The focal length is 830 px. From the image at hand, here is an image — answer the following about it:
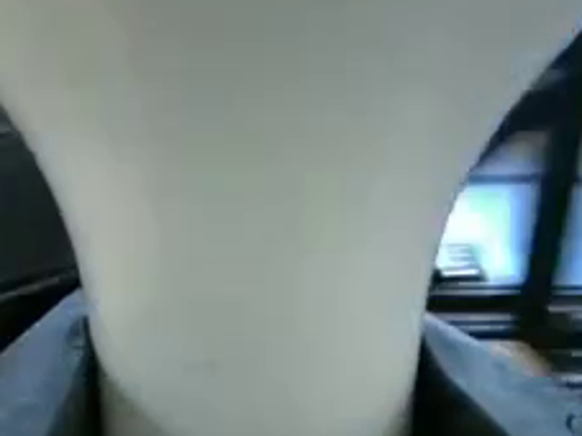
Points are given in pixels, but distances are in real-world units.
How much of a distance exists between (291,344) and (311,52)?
0.090 ft

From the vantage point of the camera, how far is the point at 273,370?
7.9cm

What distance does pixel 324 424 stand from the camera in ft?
0.27

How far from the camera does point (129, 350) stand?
80 mm

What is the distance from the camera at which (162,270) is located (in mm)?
76

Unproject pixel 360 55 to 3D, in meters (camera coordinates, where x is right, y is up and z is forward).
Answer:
(0.005, 0.013, 0.068)

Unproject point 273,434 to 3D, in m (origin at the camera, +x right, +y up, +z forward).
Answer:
(-0.002, -0.021, 0.081)

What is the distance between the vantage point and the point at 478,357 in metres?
0.09

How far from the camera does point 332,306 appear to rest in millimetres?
78

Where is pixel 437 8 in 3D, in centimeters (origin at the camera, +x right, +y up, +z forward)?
(1.1, 1.7, 6.8)

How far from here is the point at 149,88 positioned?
0.07m

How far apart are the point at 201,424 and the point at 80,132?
0.099 ft

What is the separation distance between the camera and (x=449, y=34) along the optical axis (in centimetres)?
7.0

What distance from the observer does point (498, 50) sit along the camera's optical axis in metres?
0.07

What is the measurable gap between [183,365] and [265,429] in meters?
0.01

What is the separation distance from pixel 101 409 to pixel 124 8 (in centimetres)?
4.3

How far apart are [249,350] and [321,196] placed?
0.02 m
